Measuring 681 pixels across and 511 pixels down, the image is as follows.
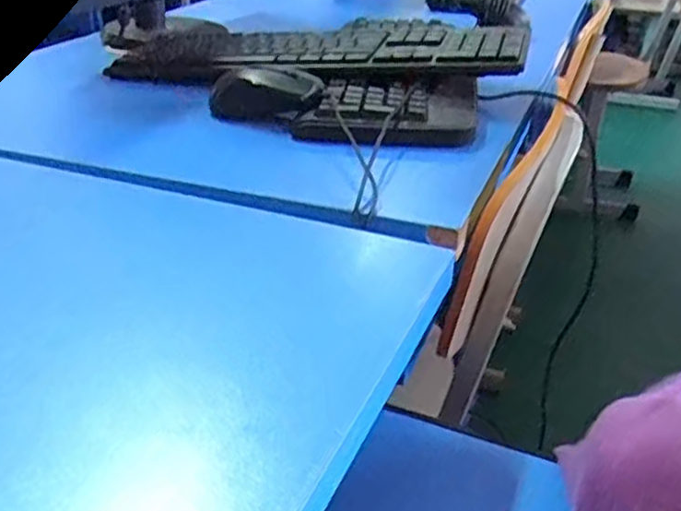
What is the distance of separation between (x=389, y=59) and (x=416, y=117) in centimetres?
11.5

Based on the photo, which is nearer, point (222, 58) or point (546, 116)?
point (546, 116)

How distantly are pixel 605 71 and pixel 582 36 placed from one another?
1.052 meters

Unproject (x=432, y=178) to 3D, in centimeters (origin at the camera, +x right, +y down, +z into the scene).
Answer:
(7.2, -6.0, 55.5)

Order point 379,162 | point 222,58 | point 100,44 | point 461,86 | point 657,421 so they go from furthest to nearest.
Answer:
1. point 100,44
2. point 222,58
3. point 461,86
4. point 379,162
5. point 657,421

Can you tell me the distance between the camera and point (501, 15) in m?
0.933

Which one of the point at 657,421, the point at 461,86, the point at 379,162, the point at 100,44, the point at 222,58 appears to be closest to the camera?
the point at 657,421

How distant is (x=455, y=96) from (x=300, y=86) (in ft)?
0.465

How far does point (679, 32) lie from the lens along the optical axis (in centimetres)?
238.7

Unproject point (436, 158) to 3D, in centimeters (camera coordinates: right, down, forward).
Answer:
(7.7, -7.8, 56.9)

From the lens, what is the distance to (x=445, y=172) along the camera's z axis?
0.559 meters

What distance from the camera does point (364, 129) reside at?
1.872 feet

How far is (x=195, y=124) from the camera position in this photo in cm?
64.5

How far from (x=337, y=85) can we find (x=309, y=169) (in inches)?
5.80

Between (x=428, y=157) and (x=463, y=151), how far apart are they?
0.029m

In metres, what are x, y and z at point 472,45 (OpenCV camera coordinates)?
(0.129, -0.206, 0.699)

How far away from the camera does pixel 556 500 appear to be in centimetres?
38.2

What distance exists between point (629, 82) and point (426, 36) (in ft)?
5.030

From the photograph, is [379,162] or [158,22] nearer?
[379,162]

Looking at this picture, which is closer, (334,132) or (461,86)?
(334,132)

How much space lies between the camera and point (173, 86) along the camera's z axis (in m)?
0.731

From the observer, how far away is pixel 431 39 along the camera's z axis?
720mm

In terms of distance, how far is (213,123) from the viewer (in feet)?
2.100
